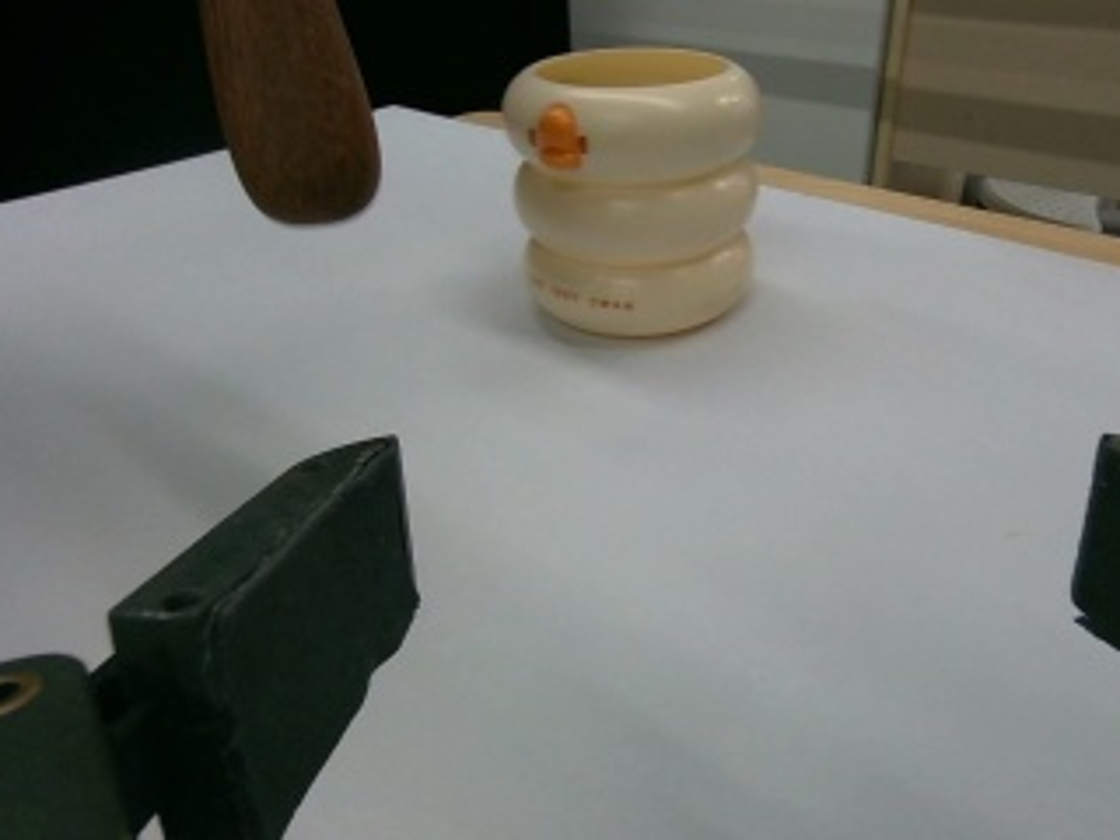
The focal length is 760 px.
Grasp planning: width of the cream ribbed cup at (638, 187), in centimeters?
About 9.8 centimeters.
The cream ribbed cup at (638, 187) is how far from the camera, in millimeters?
About 288 millimeters.
